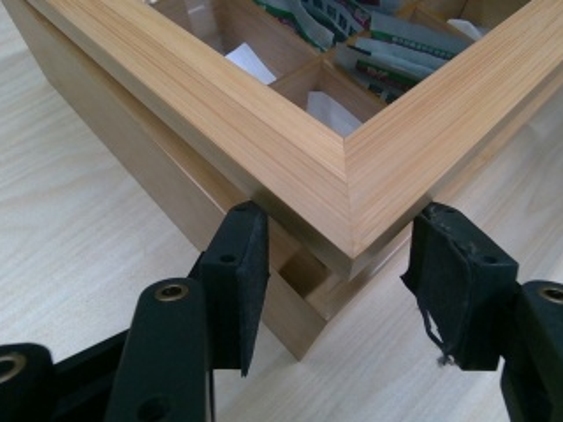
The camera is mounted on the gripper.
Query: At what distance from the camera does the spot at (41, 150) appear? Use centimeters. A rough figure will do. Just the number.
Result: 22
Query: Compute the depth difference, the spot at (345, 357) minus the spot at (92, 359). Use centimeters. A rough figure will do. Just the number.
Result: 11
Query: Camera distance of the spot at (36, 201)? Use centimeters. A rough figure will do. Just the number.
Result: 21
Query: The spot at (389, 21) vs the spot at (233, 162): is the first one nearer the camera? Answer yes or no.
Result: No
Query: distance camera the spot at (36, 317)
Use centimeters. A rough figure will do. Just the number.
Result: 18
Query: what is distance between the spot at (36, 317) and the spot at (92, 359)
Use centimeters. A rough figure will do. Just the number.
Result: 14
